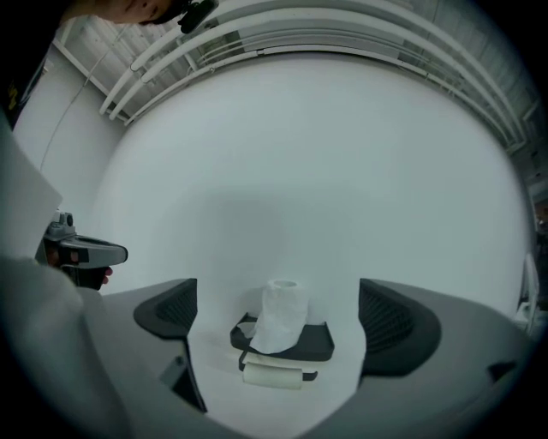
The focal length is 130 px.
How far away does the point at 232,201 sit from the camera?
317 mm

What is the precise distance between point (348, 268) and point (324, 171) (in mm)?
228

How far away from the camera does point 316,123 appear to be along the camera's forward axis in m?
0.333

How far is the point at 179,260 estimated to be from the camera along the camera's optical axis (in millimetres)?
307

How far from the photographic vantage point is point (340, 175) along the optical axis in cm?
28.2

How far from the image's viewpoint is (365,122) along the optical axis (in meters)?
0.307

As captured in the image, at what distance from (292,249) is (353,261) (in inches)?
5.11

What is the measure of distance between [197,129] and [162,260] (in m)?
0.526

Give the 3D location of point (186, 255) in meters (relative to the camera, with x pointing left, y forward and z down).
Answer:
(0.240, 0.306, 0.101)

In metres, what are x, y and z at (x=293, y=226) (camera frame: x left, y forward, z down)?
(-0.041, 0.274, 0.017)

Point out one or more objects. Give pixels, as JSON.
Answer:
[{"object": "holder", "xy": [317, 343]}, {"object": "upright roll", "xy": [281, 315]}]

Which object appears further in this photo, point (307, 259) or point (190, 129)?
point (190, 129)

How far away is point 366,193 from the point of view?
0.261 m

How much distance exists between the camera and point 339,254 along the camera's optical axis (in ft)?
0.799

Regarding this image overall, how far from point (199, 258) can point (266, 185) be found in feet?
0.831

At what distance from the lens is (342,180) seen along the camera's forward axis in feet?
0.912

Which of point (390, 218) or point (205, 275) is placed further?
point (205, 275)
